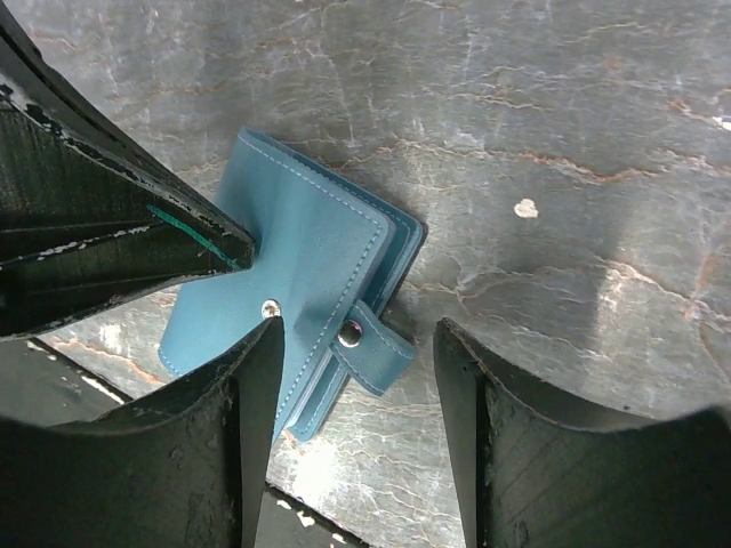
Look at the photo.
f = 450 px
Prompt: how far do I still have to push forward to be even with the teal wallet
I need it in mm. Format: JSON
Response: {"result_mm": 22}

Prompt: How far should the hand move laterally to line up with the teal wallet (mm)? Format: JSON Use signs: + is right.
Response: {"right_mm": -6}

